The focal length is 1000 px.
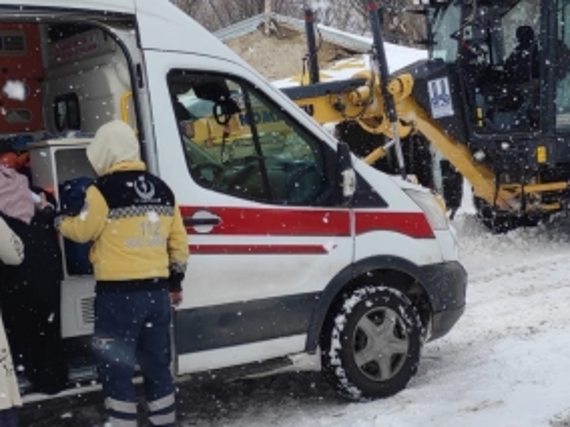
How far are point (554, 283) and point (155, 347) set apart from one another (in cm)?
519

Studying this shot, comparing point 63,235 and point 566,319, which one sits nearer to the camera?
point 63,235

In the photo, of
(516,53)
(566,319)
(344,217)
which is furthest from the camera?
(516,53)

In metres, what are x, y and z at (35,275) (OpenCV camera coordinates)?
(-1.29, 0.32, 5.28)

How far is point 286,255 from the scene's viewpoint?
5.72 metres

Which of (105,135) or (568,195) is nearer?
(105,135)

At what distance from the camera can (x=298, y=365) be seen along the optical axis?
7036mm

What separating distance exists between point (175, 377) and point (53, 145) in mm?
1594

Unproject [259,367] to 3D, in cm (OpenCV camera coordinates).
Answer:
(-14, 89, 577)

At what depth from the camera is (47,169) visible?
609 cm

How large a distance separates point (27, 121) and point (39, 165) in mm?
1260

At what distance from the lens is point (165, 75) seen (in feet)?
18.1

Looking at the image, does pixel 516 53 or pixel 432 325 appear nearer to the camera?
pixel 432 325

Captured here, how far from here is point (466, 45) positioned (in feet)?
35.8

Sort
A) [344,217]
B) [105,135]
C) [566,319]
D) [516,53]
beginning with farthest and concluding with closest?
[516,53] > [566,319] > [344,217] > [105,135]

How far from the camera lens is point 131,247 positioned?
4.94 meters

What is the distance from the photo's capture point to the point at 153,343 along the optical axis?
5.09 metres

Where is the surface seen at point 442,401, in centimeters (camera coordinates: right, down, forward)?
(94, 113, 589)

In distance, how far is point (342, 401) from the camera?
608 cm

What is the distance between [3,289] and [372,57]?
6.73 metres

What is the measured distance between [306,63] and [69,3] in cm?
755

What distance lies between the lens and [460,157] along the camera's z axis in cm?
1097

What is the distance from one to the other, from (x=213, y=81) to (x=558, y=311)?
3.82 meters
